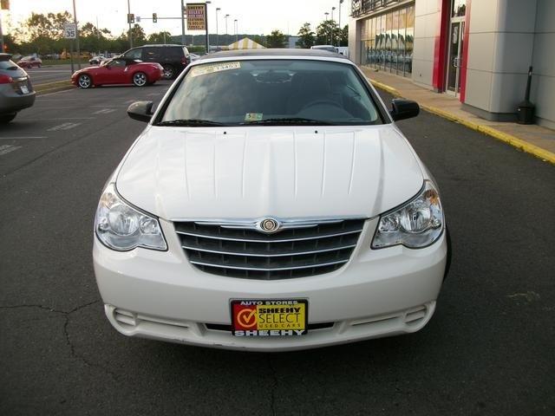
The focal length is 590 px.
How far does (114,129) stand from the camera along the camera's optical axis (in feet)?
40.7

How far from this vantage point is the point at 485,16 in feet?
41.8

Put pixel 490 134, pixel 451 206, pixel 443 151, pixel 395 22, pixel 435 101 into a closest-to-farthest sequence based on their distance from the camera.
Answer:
pixel 451 206 → pixel 443 151 → pixel 490 134 → pixel 435 101 → pixel 395 22

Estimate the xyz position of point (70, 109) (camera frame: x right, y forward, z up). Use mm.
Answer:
(-5934, 16953, 2824)

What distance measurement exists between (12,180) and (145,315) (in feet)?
18.6

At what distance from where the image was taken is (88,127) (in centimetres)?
1284

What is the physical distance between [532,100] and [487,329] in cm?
969

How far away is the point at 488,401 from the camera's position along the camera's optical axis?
2.77 meters

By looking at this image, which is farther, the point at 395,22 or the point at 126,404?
the point at 395,22

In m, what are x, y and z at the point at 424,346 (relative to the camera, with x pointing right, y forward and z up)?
(0.82, 3.29, -0.77)

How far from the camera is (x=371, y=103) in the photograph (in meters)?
4.33

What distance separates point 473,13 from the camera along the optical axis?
13.7 m

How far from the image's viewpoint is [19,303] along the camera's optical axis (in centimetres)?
391

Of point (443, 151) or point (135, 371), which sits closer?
point (135, 371)

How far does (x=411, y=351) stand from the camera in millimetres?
3232

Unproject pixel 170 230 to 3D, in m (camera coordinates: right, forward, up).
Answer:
(-0.51, 2.80, -0.11)

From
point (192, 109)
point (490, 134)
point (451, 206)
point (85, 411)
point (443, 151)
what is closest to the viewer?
point (85, 411)

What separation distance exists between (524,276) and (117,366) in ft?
9.42

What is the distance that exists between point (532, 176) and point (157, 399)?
20.5 ft

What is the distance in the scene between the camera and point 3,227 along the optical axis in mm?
5641

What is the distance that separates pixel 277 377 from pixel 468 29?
13.3 meters

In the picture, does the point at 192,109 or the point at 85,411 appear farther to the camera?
the point at 192,109

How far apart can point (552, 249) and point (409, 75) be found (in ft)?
74.3
